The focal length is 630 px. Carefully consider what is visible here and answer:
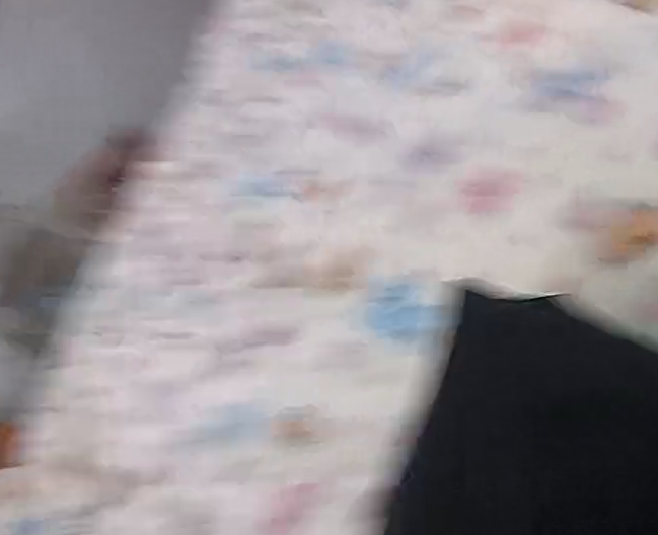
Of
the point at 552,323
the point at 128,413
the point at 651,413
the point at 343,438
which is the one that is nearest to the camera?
the point at 651,413

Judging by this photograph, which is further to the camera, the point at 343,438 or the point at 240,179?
the point at 240,179

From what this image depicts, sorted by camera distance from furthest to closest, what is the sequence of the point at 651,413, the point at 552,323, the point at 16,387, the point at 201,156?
the point at 16,387 → the point at 201,156 → the point at 552,323 → the point at 651,413

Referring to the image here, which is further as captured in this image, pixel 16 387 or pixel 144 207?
pixel 16 387

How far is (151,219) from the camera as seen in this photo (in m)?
0.663

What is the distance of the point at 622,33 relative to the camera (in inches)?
9.05

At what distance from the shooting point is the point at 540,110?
0.250m

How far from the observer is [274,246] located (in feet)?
1.342

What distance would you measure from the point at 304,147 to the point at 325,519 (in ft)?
0.950

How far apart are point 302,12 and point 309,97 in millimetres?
220

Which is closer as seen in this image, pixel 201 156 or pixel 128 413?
pixel 128 413

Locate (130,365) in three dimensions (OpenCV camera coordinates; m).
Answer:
(-0.177, 0.081, 0.532)

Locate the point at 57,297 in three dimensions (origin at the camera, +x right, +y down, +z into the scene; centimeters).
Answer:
(-91.3, 6.7, 197.2)

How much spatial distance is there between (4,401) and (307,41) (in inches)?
75.26

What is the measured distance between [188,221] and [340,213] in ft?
0.884

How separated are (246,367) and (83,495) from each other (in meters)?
0.246

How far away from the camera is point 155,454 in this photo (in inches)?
16.22

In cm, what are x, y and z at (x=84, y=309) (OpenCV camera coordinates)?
(-27.9, 3.9, 67.9)

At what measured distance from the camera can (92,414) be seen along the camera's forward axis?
54.0cm

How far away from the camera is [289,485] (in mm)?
262

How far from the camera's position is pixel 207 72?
2.529ft

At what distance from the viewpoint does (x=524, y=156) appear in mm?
245

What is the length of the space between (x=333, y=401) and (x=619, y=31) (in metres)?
0.205
